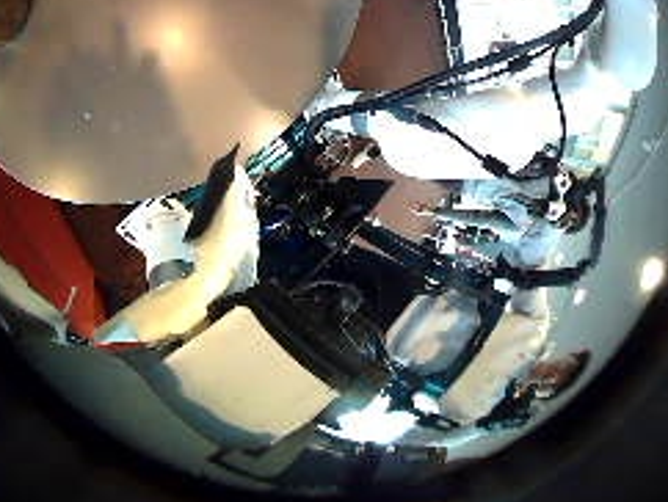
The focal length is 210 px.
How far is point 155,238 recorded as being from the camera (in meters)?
0.312

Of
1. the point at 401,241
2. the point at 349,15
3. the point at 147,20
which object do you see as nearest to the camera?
the point at 147,20

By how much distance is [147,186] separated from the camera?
235mm

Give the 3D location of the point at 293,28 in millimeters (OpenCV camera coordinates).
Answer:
(-63, -329, 190)

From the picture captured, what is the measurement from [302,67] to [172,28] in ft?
0.734

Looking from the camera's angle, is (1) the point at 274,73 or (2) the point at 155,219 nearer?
(1) the point at 274,73

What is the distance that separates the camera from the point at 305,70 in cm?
25.7

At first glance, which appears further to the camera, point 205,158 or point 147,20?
point 205,158

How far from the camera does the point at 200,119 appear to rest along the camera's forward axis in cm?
21.7

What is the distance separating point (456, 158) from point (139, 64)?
42.5 cm

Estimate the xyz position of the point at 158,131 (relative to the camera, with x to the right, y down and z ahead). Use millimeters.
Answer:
(-236, -121, 194)

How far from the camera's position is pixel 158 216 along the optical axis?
32.8cm

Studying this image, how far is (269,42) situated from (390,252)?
0.756 m

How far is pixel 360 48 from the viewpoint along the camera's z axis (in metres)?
0.990

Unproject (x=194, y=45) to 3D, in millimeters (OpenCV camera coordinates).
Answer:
(-188, -226, 137)

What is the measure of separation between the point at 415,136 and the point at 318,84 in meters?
0.209

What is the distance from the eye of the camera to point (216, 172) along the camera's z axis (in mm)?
153

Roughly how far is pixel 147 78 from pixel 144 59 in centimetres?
2.6

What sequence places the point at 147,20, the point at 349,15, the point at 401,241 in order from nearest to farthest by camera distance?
the point at 147,20 < the point at 349,15 < the point at 401,241

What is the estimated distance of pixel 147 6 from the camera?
65mm

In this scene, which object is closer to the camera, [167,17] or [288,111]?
[167,17]

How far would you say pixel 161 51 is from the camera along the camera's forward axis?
4.73 inches

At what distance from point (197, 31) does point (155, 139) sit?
0.161m
